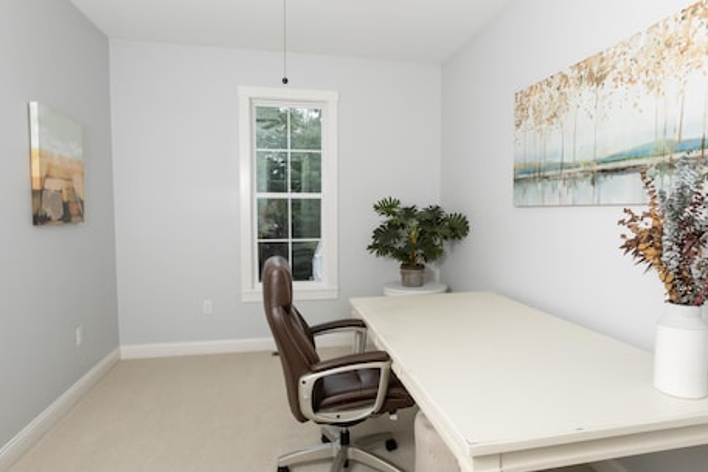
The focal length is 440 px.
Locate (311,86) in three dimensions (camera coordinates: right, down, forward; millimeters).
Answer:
(-359, -1306, 3862)

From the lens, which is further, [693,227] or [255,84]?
[255,84]

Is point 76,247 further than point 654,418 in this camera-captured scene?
Yes

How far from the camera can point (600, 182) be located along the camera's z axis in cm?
195

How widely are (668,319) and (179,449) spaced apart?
91.6 inches

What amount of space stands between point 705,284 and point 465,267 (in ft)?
7.65

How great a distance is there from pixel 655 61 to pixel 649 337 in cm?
109

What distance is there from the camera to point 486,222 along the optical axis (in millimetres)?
3138

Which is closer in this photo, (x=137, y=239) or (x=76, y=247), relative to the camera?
(x=76, y=247)

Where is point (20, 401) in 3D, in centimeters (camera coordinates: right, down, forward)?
(-172, 86, 237)

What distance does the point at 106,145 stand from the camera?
355cm

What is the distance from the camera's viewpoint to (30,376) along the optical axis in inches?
96.9

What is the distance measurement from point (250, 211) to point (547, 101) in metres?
2.53

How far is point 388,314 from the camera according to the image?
2253 mm

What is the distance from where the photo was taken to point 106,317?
3520 millimetres

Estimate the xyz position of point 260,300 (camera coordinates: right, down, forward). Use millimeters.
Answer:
(-811, 567, 3885)

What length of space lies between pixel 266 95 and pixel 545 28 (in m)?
2.31

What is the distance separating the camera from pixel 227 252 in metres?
3.86

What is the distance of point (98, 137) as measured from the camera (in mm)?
3413

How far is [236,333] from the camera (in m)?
3.92

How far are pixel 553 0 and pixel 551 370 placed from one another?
1.99 metres

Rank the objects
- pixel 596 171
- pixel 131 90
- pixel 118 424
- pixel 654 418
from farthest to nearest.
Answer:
pixel 131 90
pixel 118 424
pixel 596 171
pixel 654 418

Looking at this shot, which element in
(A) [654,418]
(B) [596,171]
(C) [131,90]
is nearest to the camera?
(A) [654,418]
